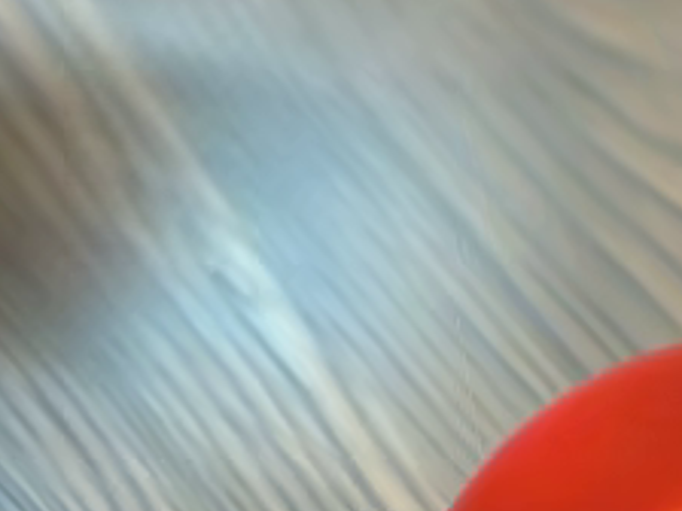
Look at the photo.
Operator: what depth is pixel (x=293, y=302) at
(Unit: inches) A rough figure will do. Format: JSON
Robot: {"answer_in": 9}
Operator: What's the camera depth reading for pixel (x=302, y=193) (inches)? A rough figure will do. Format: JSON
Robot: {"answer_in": 9}
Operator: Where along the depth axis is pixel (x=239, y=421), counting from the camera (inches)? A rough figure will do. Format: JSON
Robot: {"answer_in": 9}
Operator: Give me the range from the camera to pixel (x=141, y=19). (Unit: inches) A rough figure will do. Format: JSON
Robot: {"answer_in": 8}
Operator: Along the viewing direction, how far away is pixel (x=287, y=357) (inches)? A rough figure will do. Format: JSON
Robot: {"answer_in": 9}
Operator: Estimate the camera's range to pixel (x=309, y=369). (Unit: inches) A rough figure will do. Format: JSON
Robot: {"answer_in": 9}
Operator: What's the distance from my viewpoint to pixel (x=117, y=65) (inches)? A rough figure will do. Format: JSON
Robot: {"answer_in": 8}
